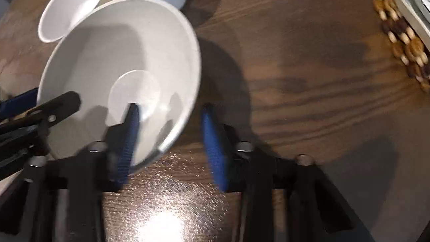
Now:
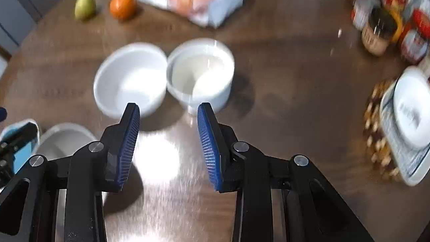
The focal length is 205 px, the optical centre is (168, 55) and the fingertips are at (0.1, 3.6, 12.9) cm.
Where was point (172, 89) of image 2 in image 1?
out of view
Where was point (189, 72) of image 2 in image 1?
out of view
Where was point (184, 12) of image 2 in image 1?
out of view
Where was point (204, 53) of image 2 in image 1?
out of view
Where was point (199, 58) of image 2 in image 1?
out of view
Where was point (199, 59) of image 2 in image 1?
out of view
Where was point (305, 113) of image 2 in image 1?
[296, 5]
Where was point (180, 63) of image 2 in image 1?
out of view
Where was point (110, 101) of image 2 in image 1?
[55, 33]
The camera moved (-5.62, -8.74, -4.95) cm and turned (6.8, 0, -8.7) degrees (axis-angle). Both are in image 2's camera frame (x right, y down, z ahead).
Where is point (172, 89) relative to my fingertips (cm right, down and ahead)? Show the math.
In image 1: out of view, so can't triangulate
Depth ≈ 23.7 cm
Right of the camera = (x - centre x) · depth / focal length = (172 - 168) · 23.7 / 205 = 0.5 cm
Down from the camera = (y - centre y) · depth / focal length = (89 - 55) · 23.7 / 205 = 3.9 cm
Offset = (right, down, depth) - fingertips = (0.5, 3.9, 23.7) - (0.1, 3.6, 12.9) = (0.4, 0.3, 10.8) cm
Between the fingers? no
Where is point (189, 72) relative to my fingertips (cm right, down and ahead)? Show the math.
In image 1: out of view, so can't triangulate
Depth ≈ 28.6 cm
Right of the camera = (x - centre x) · depth / focal length = (189 - 168) · 28.6 / 205 = 2.9 cm
Down from the camera = (y - centre y) · depth / focal length = (72 - 55) · 28.6 / 205 = 2.4 cm
Offset = (right, down, depth) - fingertips = (2.9, 2.4, 28.6) - (0.1, 3.6, 12.9) = (2.8, -1.2, 15.7) cm
Between the fingers? no
